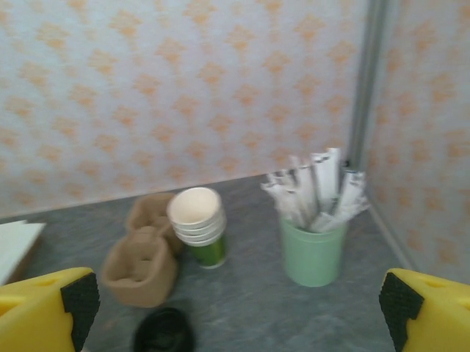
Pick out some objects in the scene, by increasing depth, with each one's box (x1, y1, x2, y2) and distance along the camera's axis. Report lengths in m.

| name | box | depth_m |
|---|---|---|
| white paper sugar stick | [308, 213, 334, 232] | 0.400 |
| white paper sugar stick | [284, 188, 306, 228] | 0.404 |
| white paper sugar stick | [286, 187, 312, 228] | 0.416 |
| white paper sugar stick | [261, 183, 292, 221] | 0.420 |
| white paper sugar stick | [335, 172, 364, 214] | 0.426 |
| white paper sugar stick | [281, 169, 295, 188] | 0.430 |
| white paper sugar stick | [290, 155, 317, 223] | 0.432 |
| white paper sugar stick | [266, 173, 278, 184] | 0.432 |
| white paper sugar stick | [328, 148, 341, 197] | 0.451 |
| white paper sugar stick | [312, 153, 336, 213] | 0.456 |
| black plastic lid | [134, 307, 195, 352] | 0.460 |
| green cup | [280, 219, 347, 287] | 0.471 |
| stacked paper cup | [167, 187, 226, 268] | 0.487 |
| brown cardboard cup holder | [102, 230, 178, 307] | 0.519 |
| green cup | [184, 230, 225, 269] | 0.539 |
| brown cardboard cup holder | [126, 193, 184, 255] | 0.606 |

